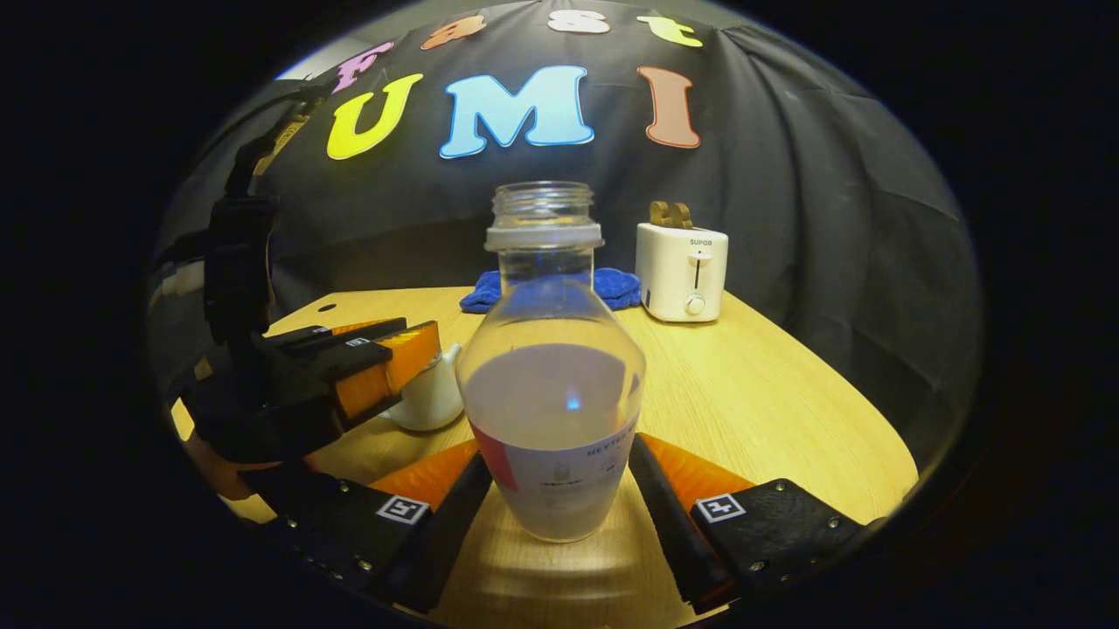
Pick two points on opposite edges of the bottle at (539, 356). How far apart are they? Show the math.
Real span ≈ 5.7 cm
Opposite edges: (470, 341), (643, 379)
Span in the image = √((643 - 470)² + (379 - 341)²) = 177 px
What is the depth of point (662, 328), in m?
0.393
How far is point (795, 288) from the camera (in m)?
0.500
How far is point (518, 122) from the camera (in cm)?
46.1
